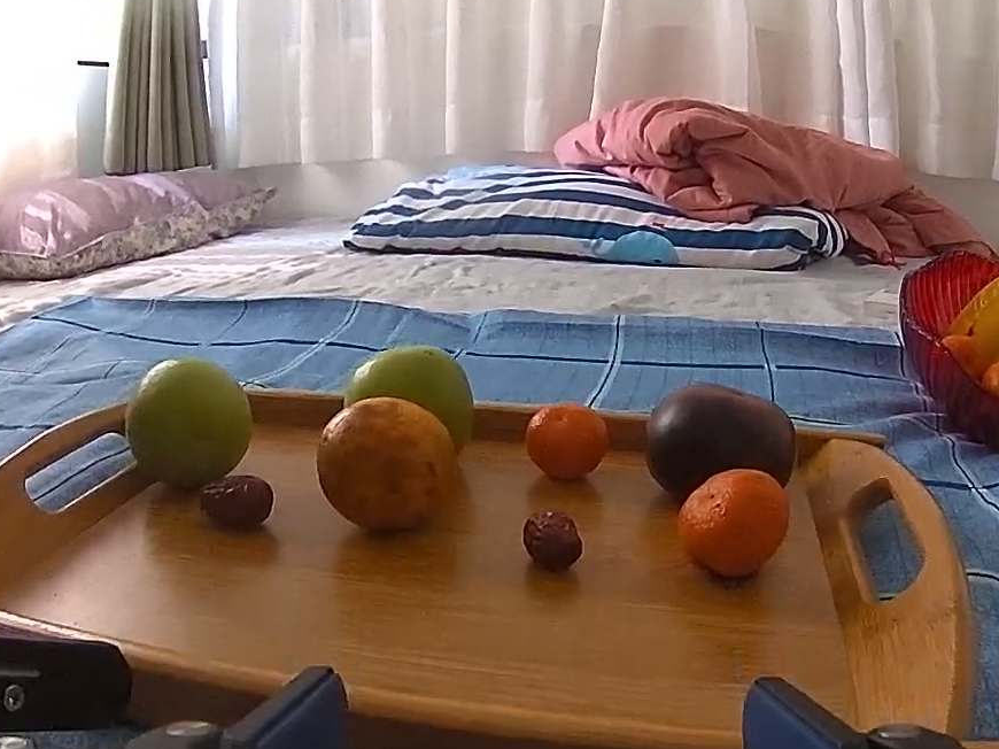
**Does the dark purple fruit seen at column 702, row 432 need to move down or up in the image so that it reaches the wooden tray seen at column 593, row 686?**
down

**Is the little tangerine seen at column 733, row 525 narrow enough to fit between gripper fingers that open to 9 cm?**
yes

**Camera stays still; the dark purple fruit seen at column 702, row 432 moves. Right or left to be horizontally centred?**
left

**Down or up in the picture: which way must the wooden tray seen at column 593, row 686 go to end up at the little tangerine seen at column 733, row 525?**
up

